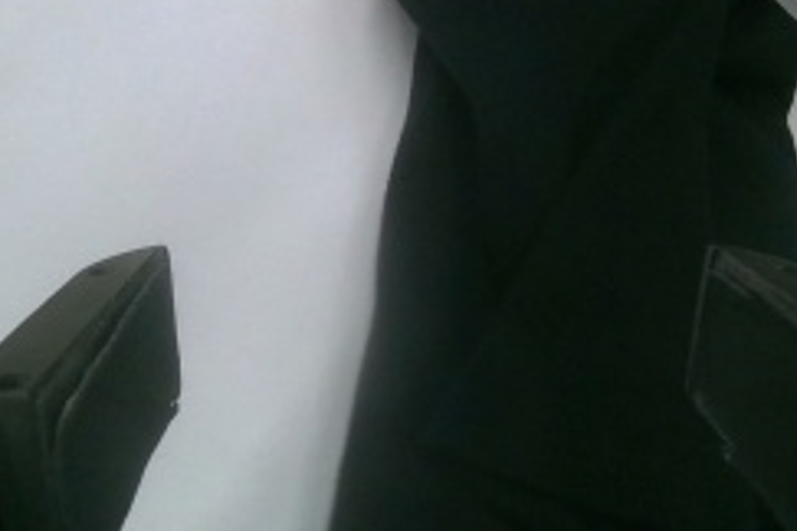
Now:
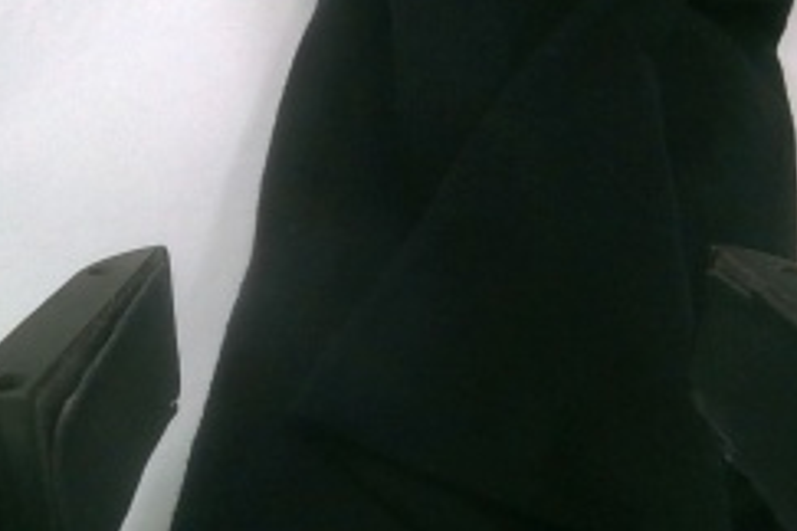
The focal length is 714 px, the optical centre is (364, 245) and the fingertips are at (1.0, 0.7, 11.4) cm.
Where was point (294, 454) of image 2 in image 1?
[424, 477]
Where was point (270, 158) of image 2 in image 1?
[382, 237]
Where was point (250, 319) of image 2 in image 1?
[372, 363]
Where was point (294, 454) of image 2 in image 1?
[424, 477]
